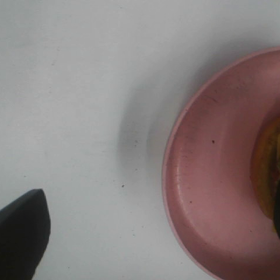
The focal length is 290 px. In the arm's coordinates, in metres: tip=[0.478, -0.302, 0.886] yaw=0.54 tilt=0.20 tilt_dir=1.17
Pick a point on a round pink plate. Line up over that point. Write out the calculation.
Round pink plate: at (213, 193)
Where the gripper would land: (127, 128)
Offset right in the image: about 0.075 m
Offset up in the image: about -0.058 m
Image right, in the arm's axes = (cos(yaw), sin(yaw)) = (cos(0.54), sin(0.54)) = (0.858, 0.514)
Image up, in the arm's axes = (-sin(yaw), cos(yaw)) = (-0.514, 0.858)
Move = offset right * image right + offset up * image up = 0.075 * (0.858, 0.514) + (-0.058) * (-0.514, 0.858) = (0.094, -0.011) m
Target = tip + move = (0.478, -0.302) + (0.094, -0.011) = (0.572, -0.313) m
Distance to move = sqrt(0.094^2 + (-0.011)^2) = 0.095 m
Already lined up (within 0.02 m)? 0.095 >= 0.02, so no
